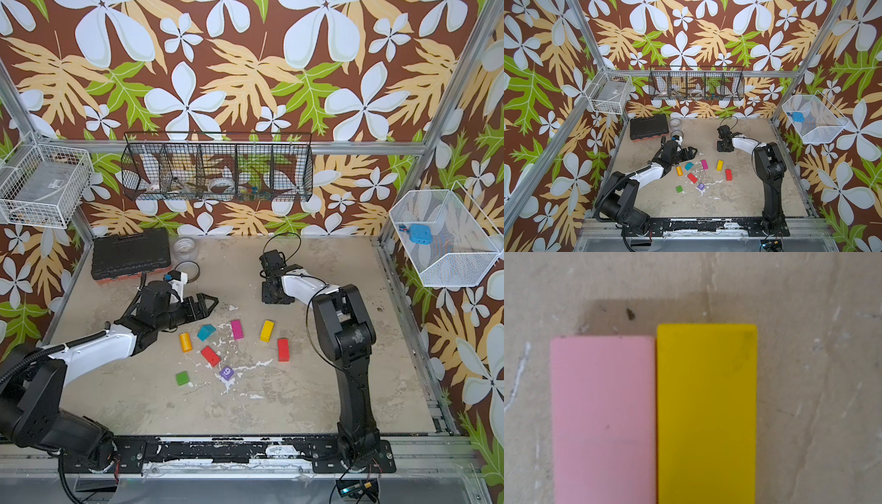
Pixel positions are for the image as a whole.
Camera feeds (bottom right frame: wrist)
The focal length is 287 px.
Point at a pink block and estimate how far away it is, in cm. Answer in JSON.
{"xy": [604, 448], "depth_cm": 8.2}
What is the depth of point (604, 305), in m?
0.094
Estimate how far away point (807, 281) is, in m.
0.093
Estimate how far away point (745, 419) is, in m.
0.081
